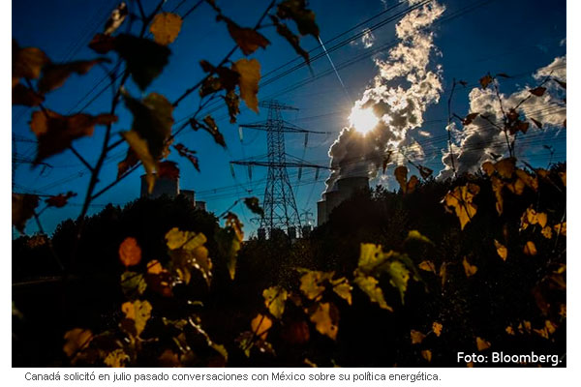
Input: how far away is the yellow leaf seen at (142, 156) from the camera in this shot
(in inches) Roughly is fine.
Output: The yellow leaf seen at (142, 156) sits about 12 in away.
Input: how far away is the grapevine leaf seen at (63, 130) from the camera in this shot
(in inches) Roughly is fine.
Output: 12 in.
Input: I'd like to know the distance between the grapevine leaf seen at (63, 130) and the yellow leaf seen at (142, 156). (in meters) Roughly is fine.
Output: Approximately 0.07 m.
